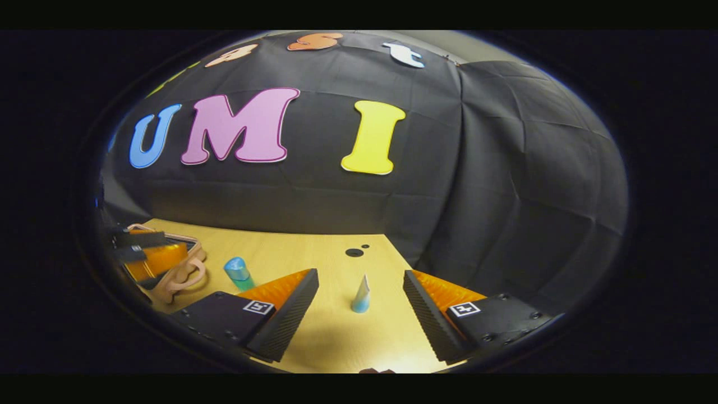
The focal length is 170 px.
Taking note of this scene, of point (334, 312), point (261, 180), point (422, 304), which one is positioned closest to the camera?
point (422, 304)

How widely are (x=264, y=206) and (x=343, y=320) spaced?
0.423 m

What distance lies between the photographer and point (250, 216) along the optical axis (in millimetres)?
469

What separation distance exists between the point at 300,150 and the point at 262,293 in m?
0.413

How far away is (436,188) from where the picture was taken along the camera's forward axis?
1.877 feet

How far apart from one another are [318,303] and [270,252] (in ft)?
0.760

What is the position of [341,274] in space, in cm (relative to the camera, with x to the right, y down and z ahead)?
(-4.1, 15.3, 36.5)

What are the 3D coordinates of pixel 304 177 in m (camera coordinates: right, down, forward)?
(-0.153, -0.122, 0.445)

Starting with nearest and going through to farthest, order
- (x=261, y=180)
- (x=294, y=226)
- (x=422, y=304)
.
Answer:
(x=422, y=304), (x=261, y=180), (x=294, y=226)

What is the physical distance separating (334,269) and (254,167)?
377 millimetres

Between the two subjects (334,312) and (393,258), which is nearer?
(334,312)

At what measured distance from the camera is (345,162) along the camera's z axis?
1.477ft

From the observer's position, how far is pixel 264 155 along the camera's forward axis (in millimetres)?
375

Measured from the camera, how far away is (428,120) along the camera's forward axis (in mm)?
424

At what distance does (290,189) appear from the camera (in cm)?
45.6

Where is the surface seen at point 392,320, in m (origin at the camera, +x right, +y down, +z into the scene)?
(0.058, 0.209, 0.239)

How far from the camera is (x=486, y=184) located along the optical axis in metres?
0.487

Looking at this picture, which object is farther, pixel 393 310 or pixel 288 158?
pixel 288 158

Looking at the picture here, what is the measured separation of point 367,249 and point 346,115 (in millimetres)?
436

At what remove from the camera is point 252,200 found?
17.36 inches

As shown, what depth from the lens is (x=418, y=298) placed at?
98mm

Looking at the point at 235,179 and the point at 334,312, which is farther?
the point at 235,179

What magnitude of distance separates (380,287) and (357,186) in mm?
325
